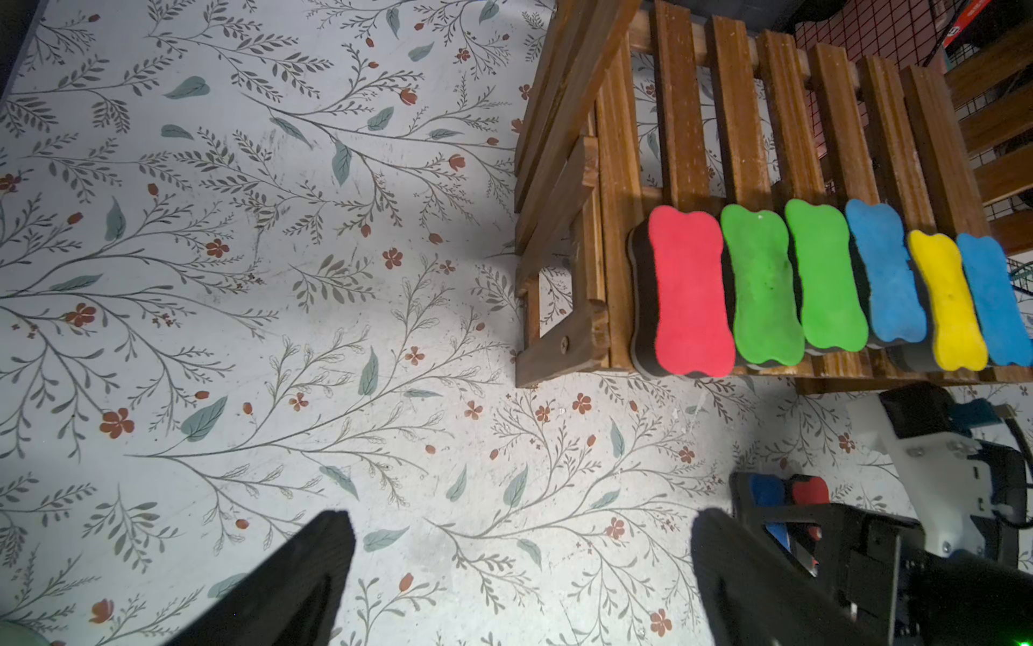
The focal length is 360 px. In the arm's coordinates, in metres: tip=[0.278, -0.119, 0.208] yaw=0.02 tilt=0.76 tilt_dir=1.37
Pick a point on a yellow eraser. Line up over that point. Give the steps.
Yellow eraser: at (945, 259)
Spot straight below the gripper: (464, 462)
Error right in the image ~ 0.230 m
Error up in the image ~ 0.101 m
Image right, in the arm's axes = (cos(yaw), sin(yaw)) = (cos(0.02), sin(0.02)) = (1.000, 0.020)
Image up, in the arm's axes = (-sin(yaw), cos(yaw)) = (-0.020, 1.000)
Move = error right * image right + error up * image up = 0.230 * (1.000, 0.020) + 0.101 * (-0.020, 1.000) = (0.228, 0.106) m
Target = tip + move = (0.278, -0.119) + (0.228, 0.106) = (0.506, -0.013) m
Distance to move = sqrt(0.228**2 + 0.106**2) = 0.251 m
Lined up before moving (within 0.02 m)? 0.251 >= 0.02, so no
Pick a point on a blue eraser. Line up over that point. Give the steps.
Blue eraser: at (894, 308)
Spot straight below the gripper: (464, 462)
Error right in the image ~ 0.195 m
Error up in the image ~ 0.076 m
Image right, in the arm's axes = (cos(yaw), sin(yaw)) = (cos(0.02), sin(0.02)) = (1.000, 0.020)
Image up, in the arm's axes = (-sin(yaw), cos(yaw)) = (-0.020, 1.000)
Move = error right * image right + error up * image up = 0.195 * (1.000, 0.020) + 0.076 * (-0.020, 1.000) = (0.193, 0.080) m
Target = tip + move = (0.278, -0.119) + (0.193, 0.080) = (0.471, -0.039) m
Distance to move = sqrt(0.193**2 + 0.080**2) = 0.209 m
Lined up before moving (within 0.02 m)? 0.209 >= 0.02, so no
